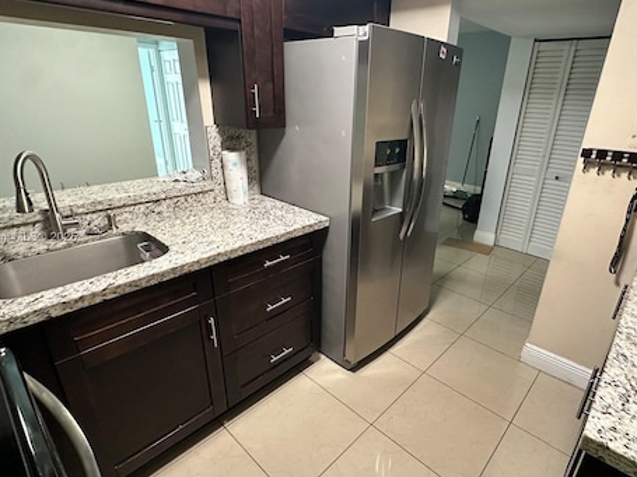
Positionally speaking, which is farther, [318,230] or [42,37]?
[42,37]

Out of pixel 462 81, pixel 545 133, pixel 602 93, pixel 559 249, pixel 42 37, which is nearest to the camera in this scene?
pixel 602 93

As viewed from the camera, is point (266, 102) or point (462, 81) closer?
point (266, 102)

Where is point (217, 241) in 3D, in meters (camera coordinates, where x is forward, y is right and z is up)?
(1.56, -0.42, -0.01)

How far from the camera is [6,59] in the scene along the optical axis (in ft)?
8.46

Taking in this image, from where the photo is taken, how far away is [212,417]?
170cm

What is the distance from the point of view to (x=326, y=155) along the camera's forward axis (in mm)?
1754

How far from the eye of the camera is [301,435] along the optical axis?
5.70ft

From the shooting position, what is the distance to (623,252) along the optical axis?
1664mm

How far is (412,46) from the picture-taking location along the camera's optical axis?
5.36 feet

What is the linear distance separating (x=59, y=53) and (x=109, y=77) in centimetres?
33

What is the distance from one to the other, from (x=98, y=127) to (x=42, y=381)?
2488mm

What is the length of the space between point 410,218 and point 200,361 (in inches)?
50.1

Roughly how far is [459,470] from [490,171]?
295 cm

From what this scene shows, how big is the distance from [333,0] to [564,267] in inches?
77.1

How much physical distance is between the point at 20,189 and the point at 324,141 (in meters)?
1.20

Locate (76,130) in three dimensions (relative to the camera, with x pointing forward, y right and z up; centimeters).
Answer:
(296, -188, 85)

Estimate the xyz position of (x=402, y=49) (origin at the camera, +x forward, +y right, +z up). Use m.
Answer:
(1.60, 0.40, 0.87)

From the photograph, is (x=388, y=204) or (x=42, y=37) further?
(x=42, y=37)

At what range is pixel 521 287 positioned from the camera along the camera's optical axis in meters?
3.03

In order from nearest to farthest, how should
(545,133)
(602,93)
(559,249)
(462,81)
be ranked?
(602,93) < (559,249) < (545,133) < (462,81)

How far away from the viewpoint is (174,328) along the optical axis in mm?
1425

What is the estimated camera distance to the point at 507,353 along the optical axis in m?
2.26
